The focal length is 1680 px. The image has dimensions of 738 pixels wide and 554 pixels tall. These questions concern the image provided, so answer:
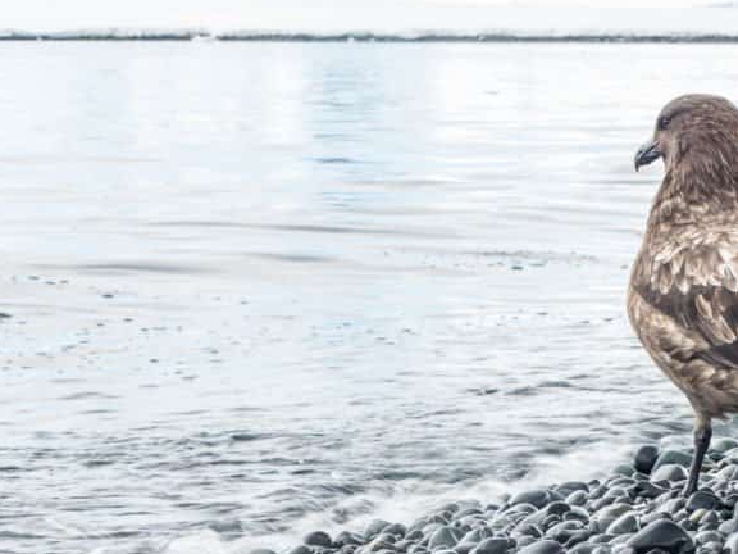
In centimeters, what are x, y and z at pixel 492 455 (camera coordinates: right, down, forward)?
(59, 85, 802)

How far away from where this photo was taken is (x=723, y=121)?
663 cm

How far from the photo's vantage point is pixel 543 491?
6.90 m

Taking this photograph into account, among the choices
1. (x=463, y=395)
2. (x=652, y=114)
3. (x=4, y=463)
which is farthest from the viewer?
(x=652, y=114)

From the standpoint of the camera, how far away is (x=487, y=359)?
1017cm

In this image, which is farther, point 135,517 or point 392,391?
point 392,391

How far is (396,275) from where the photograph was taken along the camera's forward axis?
13.5 metres

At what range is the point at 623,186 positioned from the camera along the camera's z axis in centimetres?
2116

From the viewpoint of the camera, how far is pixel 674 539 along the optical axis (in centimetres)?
546

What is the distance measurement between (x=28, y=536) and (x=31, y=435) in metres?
1.63

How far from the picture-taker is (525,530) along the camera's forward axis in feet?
19.9

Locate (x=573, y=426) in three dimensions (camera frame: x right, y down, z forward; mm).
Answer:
(1037, 758, 8569)

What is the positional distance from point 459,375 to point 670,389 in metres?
1.20

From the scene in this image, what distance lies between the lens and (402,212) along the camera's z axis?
17940 millimetres

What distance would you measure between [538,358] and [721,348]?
14.6 feet

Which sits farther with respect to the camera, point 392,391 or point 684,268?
point 392,391

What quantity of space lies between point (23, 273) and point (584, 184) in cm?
951

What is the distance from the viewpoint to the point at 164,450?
799 cm

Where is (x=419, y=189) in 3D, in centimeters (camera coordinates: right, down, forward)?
(61, -106, 2037)

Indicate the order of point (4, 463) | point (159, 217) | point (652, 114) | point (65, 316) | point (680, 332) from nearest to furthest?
point (680, 332) → point (4, 463) → point (65, 316) → point (159, 217) → point (652, 114)

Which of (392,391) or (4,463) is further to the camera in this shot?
(392,391)

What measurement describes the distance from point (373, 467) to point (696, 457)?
6.35 ft

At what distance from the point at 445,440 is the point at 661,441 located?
3.46 feet
